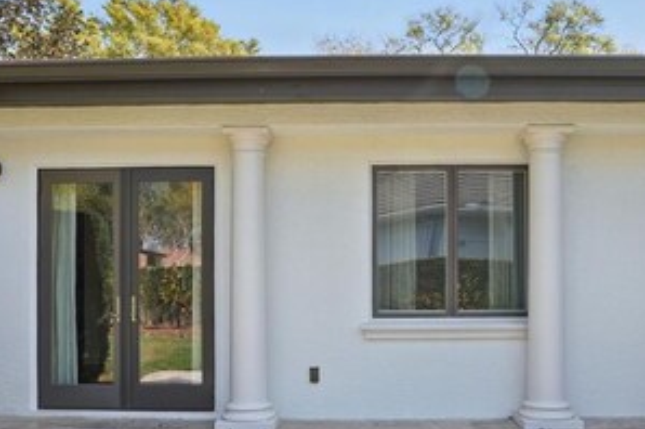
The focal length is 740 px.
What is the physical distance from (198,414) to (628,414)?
181 inches

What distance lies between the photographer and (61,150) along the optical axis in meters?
8.10

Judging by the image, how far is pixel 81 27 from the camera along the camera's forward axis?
22.1 m

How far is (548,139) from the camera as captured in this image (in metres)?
7.42

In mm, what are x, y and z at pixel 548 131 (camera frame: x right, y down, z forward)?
(2265, -823, 7385)

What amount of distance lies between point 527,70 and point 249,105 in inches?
105

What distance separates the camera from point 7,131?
7932 mm

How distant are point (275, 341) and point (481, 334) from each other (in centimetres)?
218

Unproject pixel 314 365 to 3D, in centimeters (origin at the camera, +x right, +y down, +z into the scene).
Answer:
(-7, 161, 784)

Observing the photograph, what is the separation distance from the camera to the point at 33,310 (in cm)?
804

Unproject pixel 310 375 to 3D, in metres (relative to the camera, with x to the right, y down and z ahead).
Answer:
(-0.12, 1.73, 7.84)

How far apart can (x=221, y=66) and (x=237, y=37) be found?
21.7m

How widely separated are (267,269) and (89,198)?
205cm

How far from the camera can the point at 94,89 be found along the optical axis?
741 cm

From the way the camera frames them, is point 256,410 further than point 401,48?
No

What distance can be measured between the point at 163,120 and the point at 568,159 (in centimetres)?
422

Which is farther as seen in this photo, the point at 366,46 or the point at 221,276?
the point at 366,46

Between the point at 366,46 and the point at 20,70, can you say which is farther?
the point at 366,46

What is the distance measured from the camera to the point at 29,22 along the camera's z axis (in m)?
20.7

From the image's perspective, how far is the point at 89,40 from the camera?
23001 millimetres

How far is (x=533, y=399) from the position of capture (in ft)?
24.2
